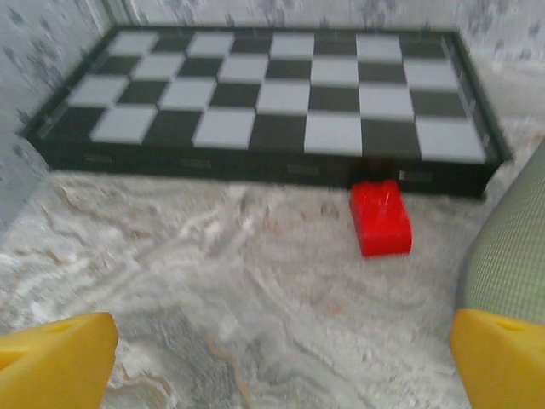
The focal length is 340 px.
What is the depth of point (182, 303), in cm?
21.0
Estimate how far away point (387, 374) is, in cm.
18.1
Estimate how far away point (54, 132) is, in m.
0.254
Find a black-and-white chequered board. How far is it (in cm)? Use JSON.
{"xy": [272, 95], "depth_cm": 27.0}
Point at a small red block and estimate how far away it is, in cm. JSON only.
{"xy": [382, 217], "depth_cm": 22.2}
